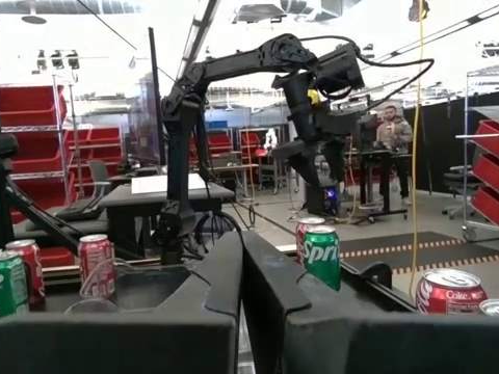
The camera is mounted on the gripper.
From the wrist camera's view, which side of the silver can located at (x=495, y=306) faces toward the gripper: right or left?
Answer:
Left
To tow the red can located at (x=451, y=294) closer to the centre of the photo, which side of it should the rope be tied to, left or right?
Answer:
Left
